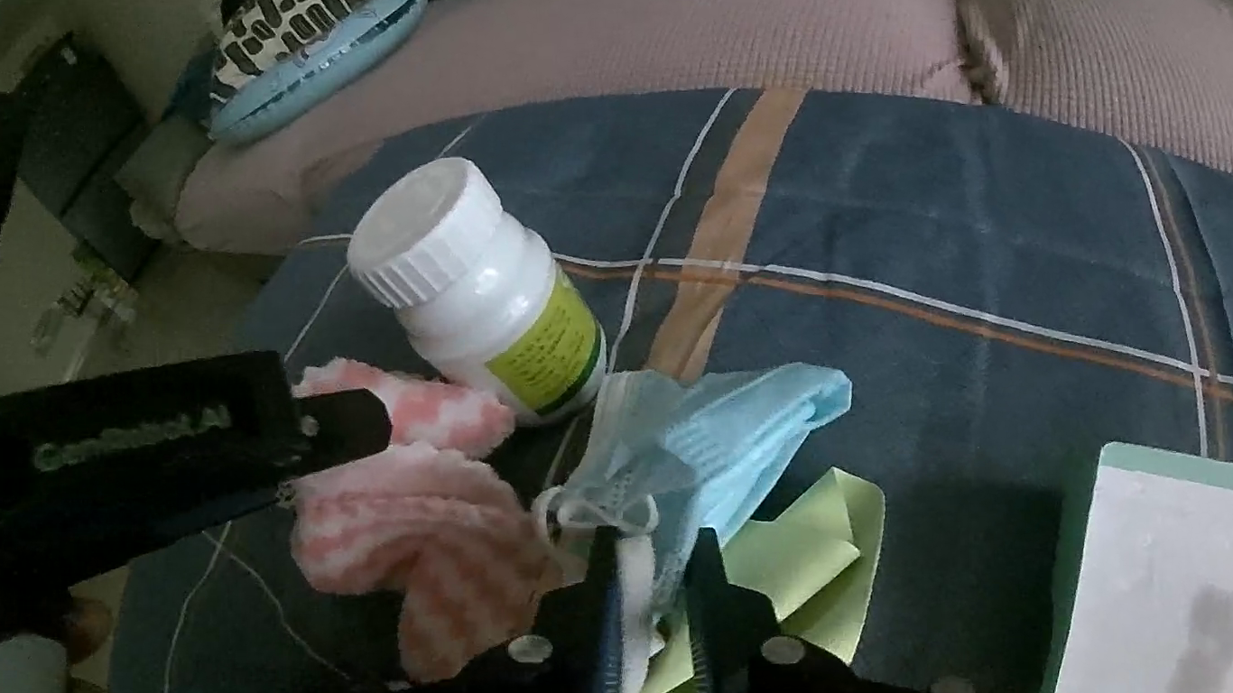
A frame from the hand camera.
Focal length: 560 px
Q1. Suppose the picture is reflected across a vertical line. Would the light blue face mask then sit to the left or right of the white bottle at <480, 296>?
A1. Left.

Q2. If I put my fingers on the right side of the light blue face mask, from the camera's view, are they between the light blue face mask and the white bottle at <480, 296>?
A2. No.

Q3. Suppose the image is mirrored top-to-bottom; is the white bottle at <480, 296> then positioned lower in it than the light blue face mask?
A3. Yes.

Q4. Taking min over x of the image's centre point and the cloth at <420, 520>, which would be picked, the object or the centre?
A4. The object.

